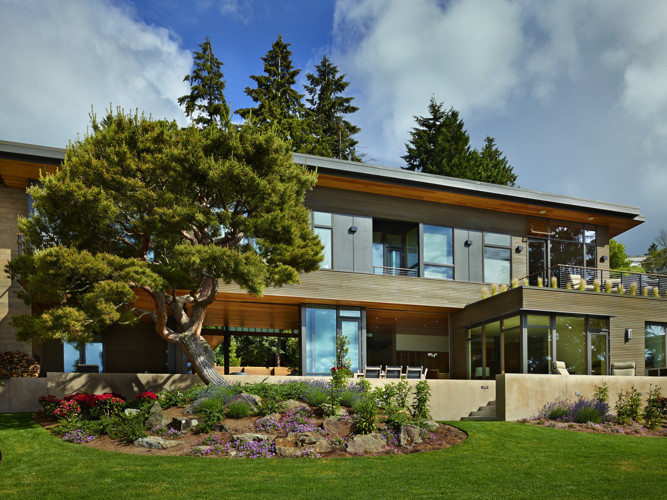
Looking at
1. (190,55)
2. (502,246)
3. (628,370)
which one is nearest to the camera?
(628,370)

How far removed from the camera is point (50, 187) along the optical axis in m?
11.4

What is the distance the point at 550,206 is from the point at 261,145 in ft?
41.0

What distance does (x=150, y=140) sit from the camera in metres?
12.3

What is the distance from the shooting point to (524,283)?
19891 mm

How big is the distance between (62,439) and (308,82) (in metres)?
31.1

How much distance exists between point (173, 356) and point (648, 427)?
45.9 ft

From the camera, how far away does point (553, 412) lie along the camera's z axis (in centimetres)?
1307

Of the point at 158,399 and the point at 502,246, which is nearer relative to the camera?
the point at 158,399

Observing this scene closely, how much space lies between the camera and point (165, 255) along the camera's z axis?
13.5m

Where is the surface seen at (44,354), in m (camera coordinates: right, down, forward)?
(-9.92, 3.59, 18.98)

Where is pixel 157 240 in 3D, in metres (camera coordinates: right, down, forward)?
(-4.20, -0.22, 13.06)

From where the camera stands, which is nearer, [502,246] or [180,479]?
[180,479]

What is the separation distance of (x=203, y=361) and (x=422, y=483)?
732cm

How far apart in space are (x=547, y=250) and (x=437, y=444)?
1306 centimetres

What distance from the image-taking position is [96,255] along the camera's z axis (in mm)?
11602

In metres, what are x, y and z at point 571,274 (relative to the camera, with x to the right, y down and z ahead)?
(8.34, 0.86, 19.05)

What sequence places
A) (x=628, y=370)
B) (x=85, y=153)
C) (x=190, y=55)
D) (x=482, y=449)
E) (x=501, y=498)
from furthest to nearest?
(x=190, y=55) → (x=628, y=370) → (x=85, y=153) → (x=482, y=449) → (x=501, y=498)

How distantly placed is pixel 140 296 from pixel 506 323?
1187cm

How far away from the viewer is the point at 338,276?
59.0ft

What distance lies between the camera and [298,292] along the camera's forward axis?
1749 centimetres

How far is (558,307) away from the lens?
57.0ft

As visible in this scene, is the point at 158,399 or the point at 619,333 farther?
the point at 619,333
